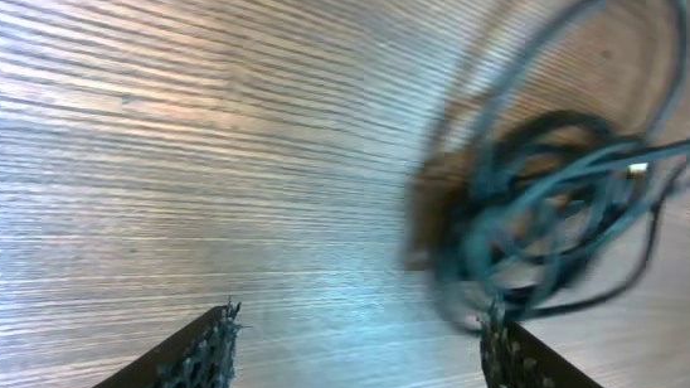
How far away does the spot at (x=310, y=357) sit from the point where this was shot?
About 19.5 centimetres.
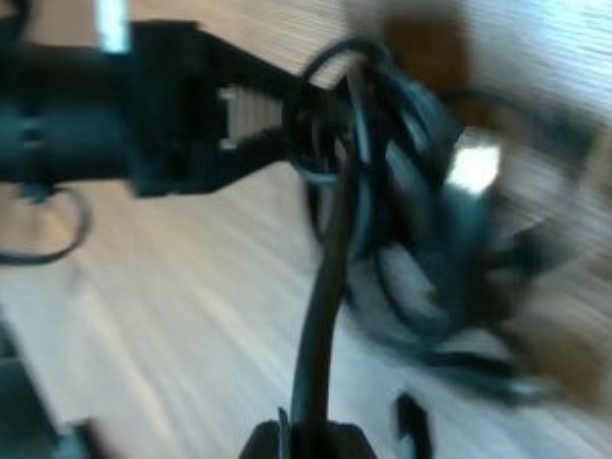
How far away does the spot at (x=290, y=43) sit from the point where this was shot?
About 35.6 centimetres.
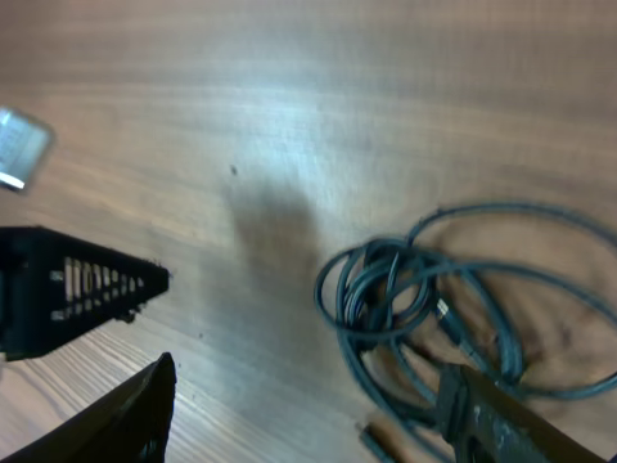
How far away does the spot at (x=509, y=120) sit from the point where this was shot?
About 26.0 centimetres.
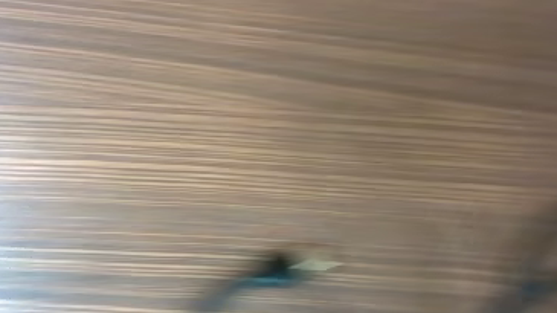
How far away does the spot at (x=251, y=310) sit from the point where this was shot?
About 23.2 centimetres.
